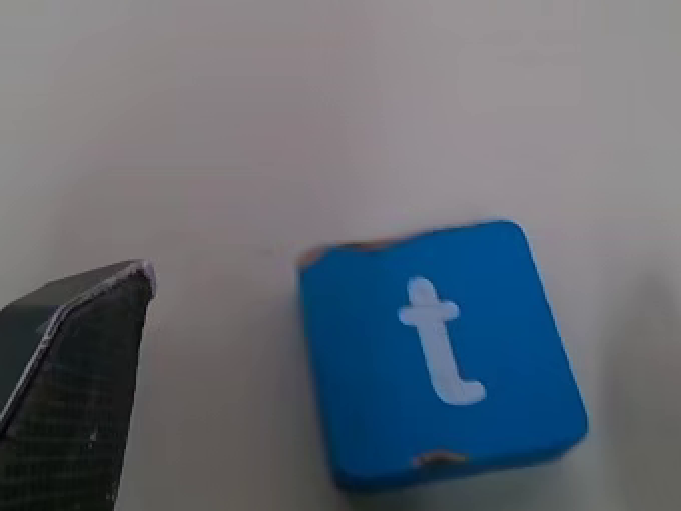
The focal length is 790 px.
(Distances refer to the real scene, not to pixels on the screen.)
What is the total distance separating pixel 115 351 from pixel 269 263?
32 mm

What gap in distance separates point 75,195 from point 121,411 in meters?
0.041

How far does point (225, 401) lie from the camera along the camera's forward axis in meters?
0.101

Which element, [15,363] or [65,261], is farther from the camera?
[65,261]

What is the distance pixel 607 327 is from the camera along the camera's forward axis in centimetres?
11.0

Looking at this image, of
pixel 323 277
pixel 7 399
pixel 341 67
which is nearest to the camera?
pixel 7 399

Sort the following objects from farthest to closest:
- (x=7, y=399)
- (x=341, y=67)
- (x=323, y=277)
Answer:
(x=341, y=67)
(x=323, y=277)
(x=7, y=399)

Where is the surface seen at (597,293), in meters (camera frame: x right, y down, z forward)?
(0.036, 0.005, 0.112)

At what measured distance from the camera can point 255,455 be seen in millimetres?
98

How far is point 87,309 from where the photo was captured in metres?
0.078

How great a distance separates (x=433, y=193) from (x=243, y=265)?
30 mm

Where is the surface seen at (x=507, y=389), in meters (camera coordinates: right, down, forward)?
(0.019, 0.016, 0.094)

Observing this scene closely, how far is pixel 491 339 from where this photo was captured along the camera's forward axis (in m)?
0.096

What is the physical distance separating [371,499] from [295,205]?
0.140ft

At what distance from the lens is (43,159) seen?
0.115 meters

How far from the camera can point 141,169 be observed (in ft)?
0.381

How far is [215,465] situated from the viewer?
0.096 m

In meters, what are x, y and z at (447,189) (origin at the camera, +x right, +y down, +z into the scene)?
(0.016, -0.010, 0.119)

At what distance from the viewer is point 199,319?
106mm

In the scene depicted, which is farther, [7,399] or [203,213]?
[203,213]

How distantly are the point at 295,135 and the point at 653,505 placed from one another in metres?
0.070

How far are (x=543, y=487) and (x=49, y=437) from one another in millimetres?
61
